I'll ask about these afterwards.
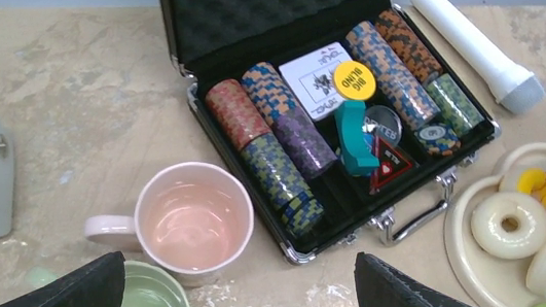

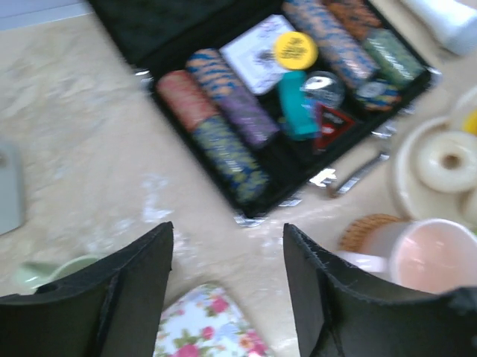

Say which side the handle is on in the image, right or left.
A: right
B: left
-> A
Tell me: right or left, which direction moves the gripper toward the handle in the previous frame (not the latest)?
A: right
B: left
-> B
